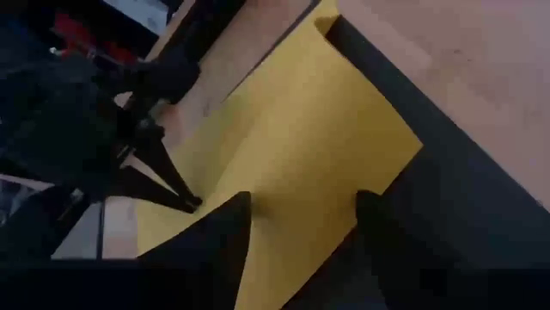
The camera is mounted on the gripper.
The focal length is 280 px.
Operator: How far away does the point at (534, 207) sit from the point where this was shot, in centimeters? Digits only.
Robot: 10.5
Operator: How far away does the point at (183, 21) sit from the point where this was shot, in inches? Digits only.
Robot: 13.4
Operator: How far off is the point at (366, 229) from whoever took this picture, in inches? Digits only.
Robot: 3.8
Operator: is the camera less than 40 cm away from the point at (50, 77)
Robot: Yep
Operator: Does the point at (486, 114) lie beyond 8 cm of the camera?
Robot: Yep
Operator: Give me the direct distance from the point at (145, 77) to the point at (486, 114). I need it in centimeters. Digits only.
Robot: 23.1
